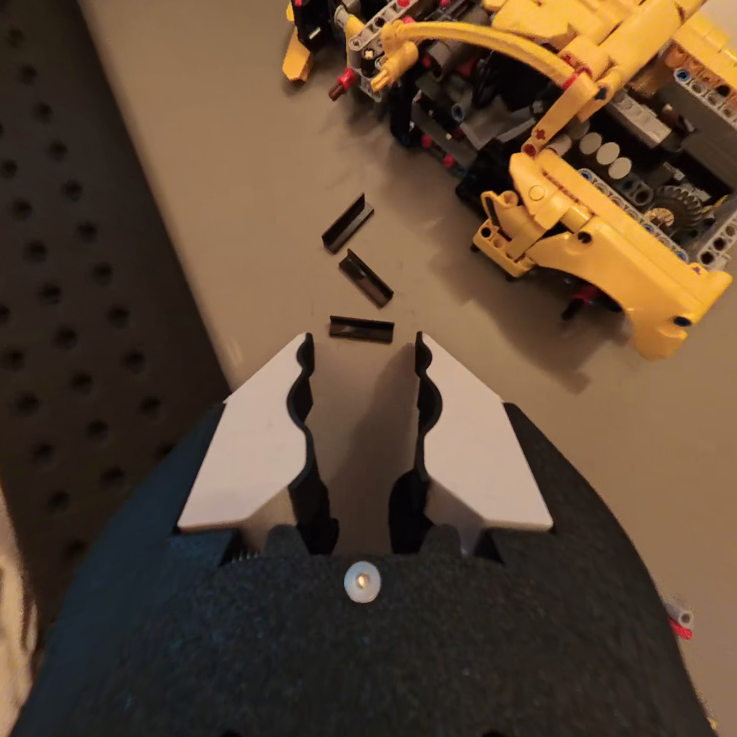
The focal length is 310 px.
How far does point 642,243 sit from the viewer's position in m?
0.117

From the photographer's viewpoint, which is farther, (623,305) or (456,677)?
(623,305)

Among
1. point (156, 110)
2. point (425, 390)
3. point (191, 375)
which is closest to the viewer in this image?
point (425, 390)

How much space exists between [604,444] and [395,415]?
0.106 m

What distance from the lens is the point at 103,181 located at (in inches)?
5.72

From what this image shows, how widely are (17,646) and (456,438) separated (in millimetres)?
221

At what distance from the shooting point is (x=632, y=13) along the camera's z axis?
0.105 m

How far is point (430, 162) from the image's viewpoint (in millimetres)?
170

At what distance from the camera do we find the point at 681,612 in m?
0.141

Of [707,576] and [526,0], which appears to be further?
[707,576]

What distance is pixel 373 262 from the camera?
164mm

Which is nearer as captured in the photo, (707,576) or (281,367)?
(281,367)

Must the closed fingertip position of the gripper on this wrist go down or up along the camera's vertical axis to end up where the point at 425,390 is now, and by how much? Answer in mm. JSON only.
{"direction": "down", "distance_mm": 22}

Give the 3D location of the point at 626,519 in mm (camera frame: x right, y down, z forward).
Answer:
(126, 74, 152)

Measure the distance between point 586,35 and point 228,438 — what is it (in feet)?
0.561

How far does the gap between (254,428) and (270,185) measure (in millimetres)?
143

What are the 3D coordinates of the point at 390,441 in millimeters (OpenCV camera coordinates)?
(11, 36, 154)

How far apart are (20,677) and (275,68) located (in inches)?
13.03

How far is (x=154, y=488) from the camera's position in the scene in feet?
0.224

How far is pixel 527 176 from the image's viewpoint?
0.391 feet

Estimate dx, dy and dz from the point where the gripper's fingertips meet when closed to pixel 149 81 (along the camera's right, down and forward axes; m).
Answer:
(-0.121, -0.144, 0.019)

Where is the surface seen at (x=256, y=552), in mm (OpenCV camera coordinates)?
(-24, 39, 66)

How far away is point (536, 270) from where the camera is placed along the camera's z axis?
6.48 inches

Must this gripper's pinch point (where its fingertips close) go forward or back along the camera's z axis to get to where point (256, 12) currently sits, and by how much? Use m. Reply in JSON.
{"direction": "forward", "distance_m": 0.025}

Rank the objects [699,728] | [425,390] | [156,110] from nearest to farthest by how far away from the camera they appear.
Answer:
1. [699,728]
2. [425,390]
3. [156,110]

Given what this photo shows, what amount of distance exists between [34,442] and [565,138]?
0.816 ft

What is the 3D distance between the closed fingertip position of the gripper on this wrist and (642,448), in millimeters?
149
